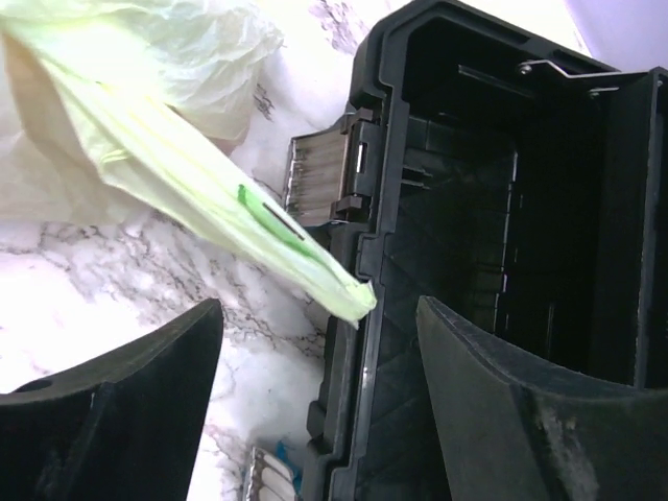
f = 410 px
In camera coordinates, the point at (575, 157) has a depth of 0.306 m.
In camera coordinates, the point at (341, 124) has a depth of 0.244 m.
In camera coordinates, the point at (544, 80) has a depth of 0.273 m.
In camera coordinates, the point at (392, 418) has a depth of 0.332 m.
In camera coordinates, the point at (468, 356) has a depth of 0.098 m.
